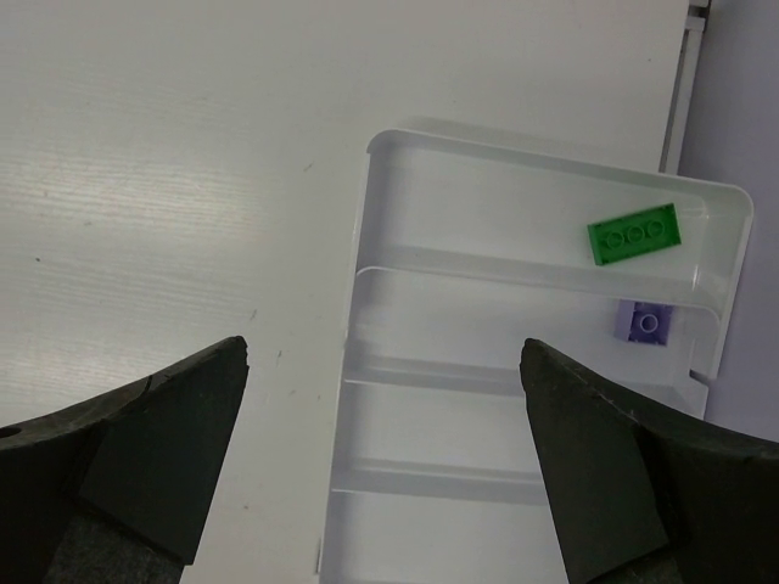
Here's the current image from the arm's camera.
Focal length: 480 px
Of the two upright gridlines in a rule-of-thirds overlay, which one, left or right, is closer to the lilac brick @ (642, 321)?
right
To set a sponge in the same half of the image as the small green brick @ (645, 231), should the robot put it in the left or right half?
right
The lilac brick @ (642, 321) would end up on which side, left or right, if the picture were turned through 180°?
left
